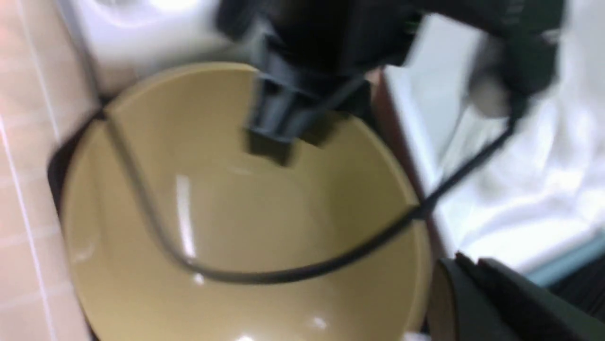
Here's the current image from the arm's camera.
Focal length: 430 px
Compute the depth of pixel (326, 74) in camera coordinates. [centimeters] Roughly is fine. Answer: That's 20 centimeters.
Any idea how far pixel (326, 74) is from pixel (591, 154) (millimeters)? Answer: It's about 423 millimeters.
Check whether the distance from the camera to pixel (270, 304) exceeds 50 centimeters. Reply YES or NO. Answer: NO
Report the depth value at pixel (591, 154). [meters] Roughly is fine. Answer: 0.49 meters from the camera.
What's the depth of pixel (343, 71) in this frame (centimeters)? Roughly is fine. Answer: Maybe 20 centimeters.
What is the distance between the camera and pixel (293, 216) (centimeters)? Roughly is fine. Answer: The camera is 38 centimeters from pixel (293, 216).
